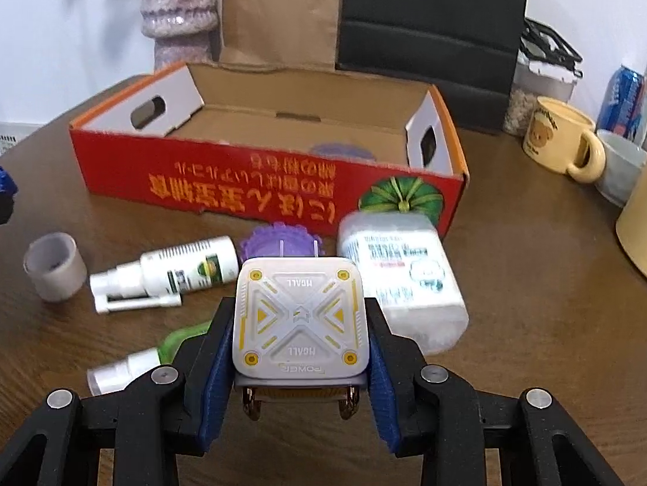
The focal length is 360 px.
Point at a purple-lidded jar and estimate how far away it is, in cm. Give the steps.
Position in the image: (276, 241)
Endpoints: (240, 243), (318, 237)
Size in pixels = √((318 − 240)² + (243 − 237)²) = 78 px
Physical size ≈ 5.2 cm
Depth = focal length × physical size / size in pixels = 360 × 5.2 / 78 = 24.0 cm
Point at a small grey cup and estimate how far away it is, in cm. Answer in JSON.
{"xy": [54, 268], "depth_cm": 21.2}
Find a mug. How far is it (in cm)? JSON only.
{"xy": [560, 147], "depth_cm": 37.3}
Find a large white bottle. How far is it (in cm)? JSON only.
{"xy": [398, 276], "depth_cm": 18.6}
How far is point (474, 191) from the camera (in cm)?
34.0
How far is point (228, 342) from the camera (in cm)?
9.5
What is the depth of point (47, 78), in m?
0.75
